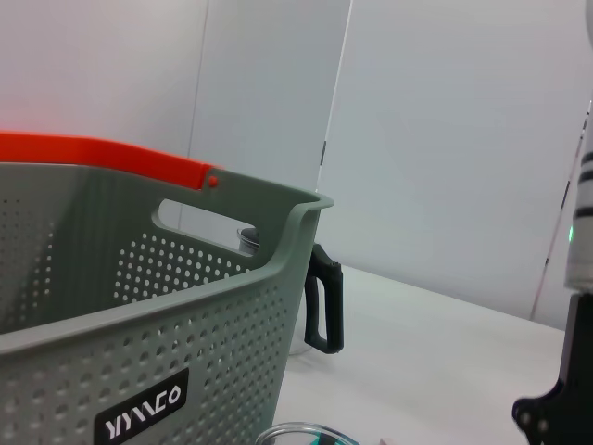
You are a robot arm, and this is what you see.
Which of pixel (x=513, y=284) and pixel (x=85, y=118) is the camera farther from?
1. pixel (x=85, y=118)
2. pixel (x=513, y=284)
2
Distance from pixel (x=219, y=426) to pixel (x=299, y=251)?
1. 115 mm
2. 78 mm
1
Let me know how far beyond pixel (x=219, y=426) pixel (x=537, y=177) sits along the viewing direction.
1. 289 mm
2. 941 mm
3. 522 mm
4. 160 mm
3
